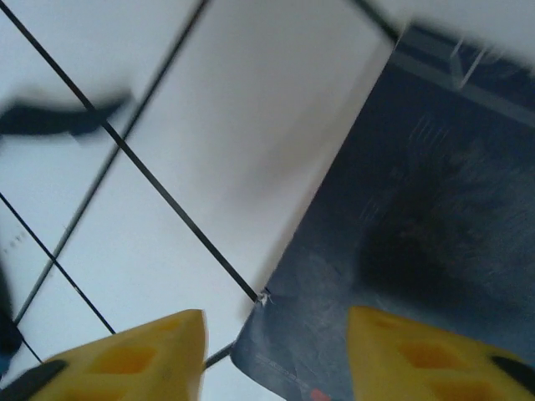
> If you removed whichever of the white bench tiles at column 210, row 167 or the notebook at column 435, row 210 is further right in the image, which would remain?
the white bench tiles
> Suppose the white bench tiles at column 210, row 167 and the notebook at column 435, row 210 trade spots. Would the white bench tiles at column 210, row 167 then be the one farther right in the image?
yes
